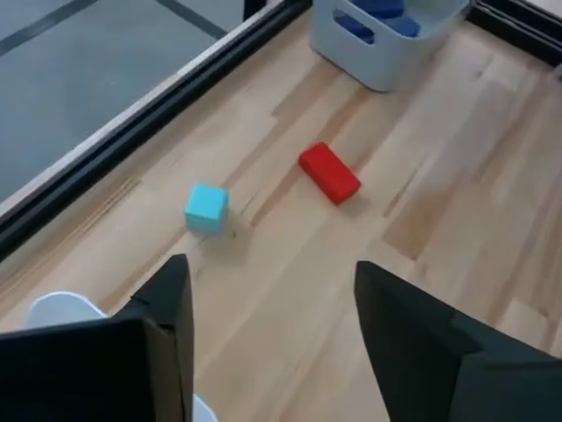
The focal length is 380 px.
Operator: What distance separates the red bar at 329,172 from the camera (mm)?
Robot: 362
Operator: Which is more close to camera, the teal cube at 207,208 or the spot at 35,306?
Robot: spot at 35,306
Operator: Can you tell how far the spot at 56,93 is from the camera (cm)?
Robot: 142.0
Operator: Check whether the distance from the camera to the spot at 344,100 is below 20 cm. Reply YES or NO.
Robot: NO
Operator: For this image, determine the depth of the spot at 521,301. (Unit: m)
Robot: 0.340
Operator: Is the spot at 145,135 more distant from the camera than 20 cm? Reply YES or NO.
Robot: YES
